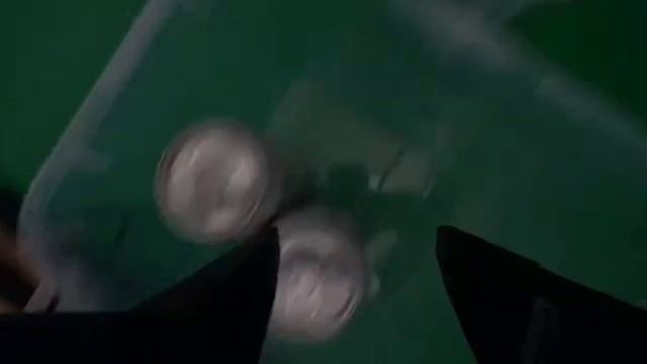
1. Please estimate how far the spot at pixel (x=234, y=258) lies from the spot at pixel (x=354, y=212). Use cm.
Somewhere around 21.4 cm.
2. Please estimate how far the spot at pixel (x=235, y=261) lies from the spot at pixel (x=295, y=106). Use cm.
Somewhere around 23.0 cm.
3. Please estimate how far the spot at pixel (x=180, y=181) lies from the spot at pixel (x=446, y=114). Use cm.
Somewhere around 22.3 cm.
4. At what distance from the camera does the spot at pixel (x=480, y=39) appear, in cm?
Looks like 27.8 cm.
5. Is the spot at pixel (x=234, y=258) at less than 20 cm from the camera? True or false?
true
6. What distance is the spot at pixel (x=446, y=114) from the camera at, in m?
Close to 0.284 m.
